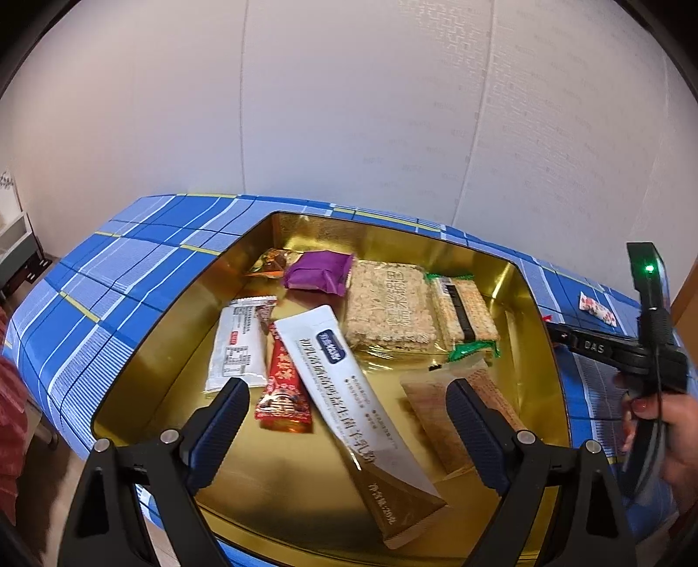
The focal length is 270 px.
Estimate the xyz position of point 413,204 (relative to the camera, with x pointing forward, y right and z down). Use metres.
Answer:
(0.415, 0.114, -0.162)

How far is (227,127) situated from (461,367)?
1.698 feet

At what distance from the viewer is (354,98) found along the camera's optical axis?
0.322 metres

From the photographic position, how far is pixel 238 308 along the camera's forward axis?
0.700ft

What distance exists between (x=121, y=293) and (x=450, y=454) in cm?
36.3

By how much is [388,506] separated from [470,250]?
23.9 centimetres

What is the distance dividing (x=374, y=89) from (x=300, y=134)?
142mm

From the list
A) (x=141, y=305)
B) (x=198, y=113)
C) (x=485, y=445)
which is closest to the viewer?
(x=485, y=445)

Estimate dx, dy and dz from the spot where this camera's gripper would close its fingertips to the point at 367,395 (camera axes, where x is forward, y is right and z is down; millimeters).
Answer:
(30, 14, 23)

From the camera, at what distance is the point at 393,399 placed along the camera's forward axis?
18.4 centimetres

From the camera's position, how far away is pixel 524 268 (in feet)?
1.104

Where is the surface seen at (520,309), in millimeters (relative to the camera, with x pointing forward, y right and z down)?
(219, 169, 6)

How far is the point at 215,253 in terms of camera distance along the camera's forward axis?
30.5 cm

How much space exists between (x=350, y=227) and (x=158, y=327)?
0.203 metres

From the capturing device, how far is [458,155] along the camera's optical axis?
1.126ft

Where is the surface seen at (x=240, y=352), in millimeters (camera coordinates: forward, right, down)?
(185, -77, 37)

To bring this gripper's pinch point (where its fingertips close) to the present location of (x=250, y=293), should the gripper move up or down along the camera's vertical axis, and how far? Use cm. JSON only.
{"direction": "up", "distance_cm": 4.4}

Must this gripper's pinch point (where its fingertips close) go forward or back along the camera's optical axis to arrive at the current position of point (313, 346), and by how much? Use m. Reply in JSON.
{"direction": "forward", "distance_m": 0.054}

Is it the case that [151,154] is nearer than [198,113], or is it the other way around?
[198,113]

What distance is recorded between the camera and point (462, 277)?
0.264 meters

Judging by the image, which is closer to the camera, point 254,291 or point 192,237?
point 254,291

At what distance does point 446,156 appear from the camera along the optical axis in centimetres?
35.0

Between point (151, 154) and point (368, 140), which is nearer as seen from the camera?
point (368, 140)

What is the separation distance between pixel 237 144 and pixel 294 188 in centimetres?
14.5

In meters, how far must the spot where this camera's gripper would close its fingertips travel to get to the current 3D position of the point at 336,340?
0.059

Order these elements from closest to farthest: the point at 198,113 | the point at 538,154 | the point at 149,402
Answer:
1. the point at 149,402
2. the point at 538,154
3. the point at 198,113

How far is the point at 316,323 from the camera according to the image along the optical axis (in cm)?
19.9
